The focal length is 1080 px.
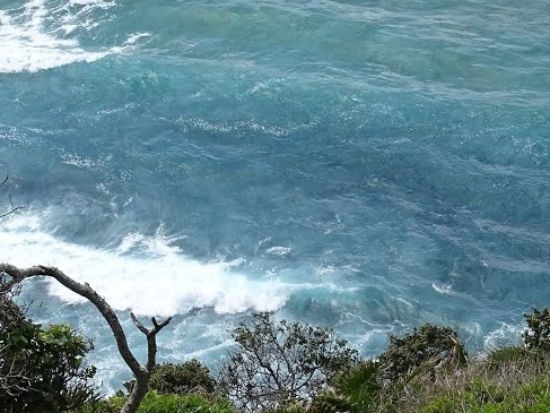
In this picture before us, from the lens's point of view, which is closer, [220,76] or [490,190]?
[490,190]

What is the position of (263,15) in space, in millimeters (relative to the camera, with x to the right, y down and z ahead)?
(-351, -6205, 35398)

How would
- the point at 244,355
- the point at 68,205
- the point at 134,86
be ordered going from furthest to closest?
the point at 134,86 → the point at 68,205 → the point at 244,355

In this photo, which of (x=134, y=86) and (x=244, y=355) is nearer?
(x=244, y=355)

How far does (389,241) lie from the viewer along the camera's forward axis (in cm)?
2509

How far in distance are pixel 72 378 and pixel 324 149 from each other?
55.5 feet

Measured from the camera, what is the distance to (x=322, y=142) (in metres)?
28.8

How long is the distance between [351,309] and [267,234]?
3.37 meters

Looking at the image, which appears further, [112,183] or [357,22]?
[357,22]

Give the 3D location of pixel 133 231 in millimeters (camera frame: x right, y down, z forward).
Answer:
(-3277, 579, 25791)

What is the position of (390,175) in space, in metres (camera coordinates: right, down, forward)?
(2.92, -0.77, 27.30)

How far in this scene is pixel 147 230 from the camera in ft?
84.9

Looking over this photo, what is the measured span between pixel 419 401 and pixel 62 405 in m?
5.06

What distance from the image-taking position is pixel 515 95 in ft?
101

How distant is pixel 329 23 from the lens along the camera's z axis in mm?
34829

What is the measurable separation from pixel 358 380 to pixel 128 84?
17909 mm

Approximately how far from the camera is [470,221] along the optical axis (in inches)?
1009

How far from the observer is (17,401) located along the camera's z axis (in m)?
11.9

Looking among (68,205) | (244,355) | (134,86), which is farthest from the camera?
(134,86)

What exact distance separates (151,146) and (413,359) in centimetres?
1299

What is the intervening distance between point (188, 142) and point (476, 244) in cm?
857

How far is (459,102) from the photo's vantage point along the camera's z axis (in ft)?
99.0

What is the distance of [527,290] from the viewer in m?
23.4
